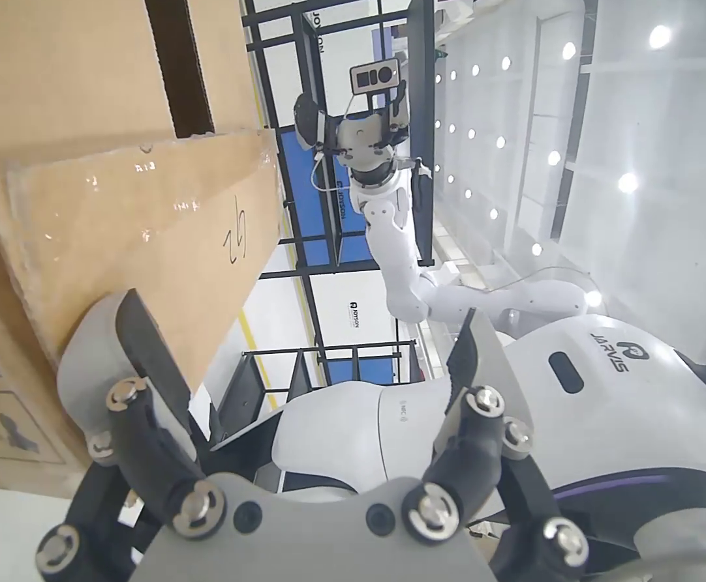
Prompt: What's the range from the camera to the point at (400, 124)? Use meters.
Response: 0.360 meters

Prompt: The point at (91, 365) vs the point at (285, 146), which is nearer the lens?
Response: the point at (91, 365)

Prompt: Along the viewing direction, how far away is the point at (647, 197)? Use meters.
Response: 3.271 meters

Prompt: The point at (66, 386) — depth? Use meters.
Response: 0.067 meters

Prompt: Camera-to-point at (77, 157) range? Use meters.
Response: 0.085 meters

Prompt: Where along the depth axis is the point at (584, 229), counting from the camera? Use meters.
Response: 4.022 meters

